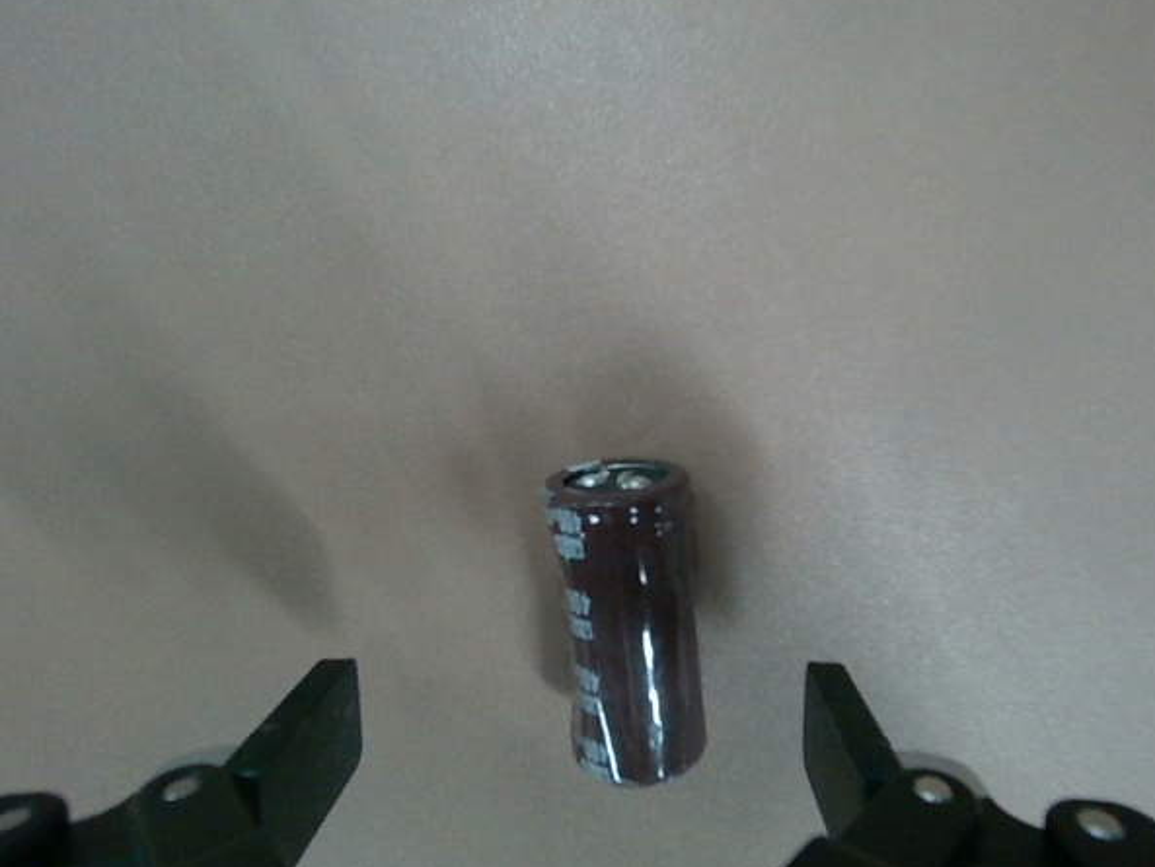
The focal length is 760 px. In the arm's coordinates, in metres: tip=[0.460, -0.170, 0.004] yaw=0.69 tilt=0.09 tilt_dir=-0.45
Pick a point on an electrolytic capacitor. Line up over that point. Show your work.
Electrolytic capacitor: pixel (624, 614)
Going straight down, the gripper lands at: (582, 703)
Offset right in the image: about 0.009 m
Offset up in the image: about 0.026 m
Image right, in the arm's axes = (cos(yaw), sin(yaw)) = (cos(0.69), sin(0.69)) = (0.771, 0.637)
Image up, in the arm's axes = (-sin(yaw), cos(yaw)) = (-0.637, 0.771)
Move = offset right * image right + offset up * image up = 0.009 * (0.771, 0.637) + 0.026 * (-0.637, 0.771) = (-0.010, 0.026) m
Goal = tip + move = (0.460, -0.170) + (-0.010, 0.026) = (0.450, -0.144) m
Distance to move = sqrt((-0.010)^2 + 0.026^2) = 0.028 m
Lined up before moving (within 0.02 m)? 0.028 >= 0.02, so no
